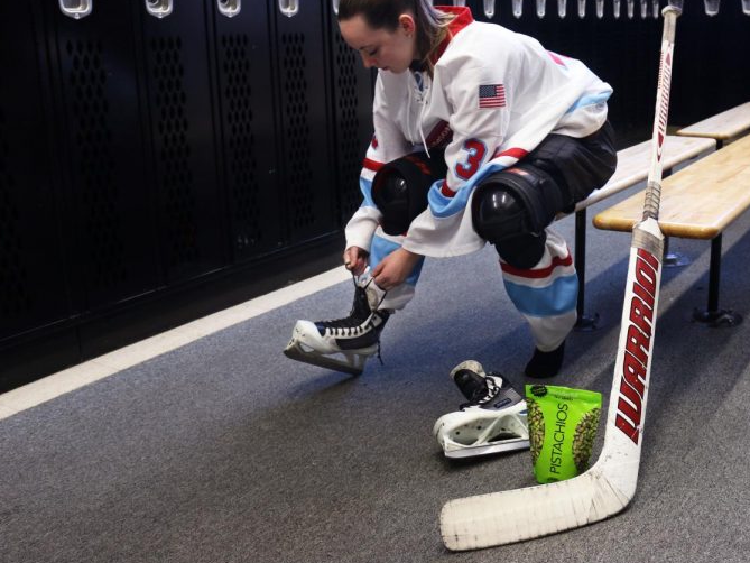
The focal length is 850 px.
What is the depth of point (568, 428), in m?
1.626
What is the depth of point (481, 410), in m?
1.830
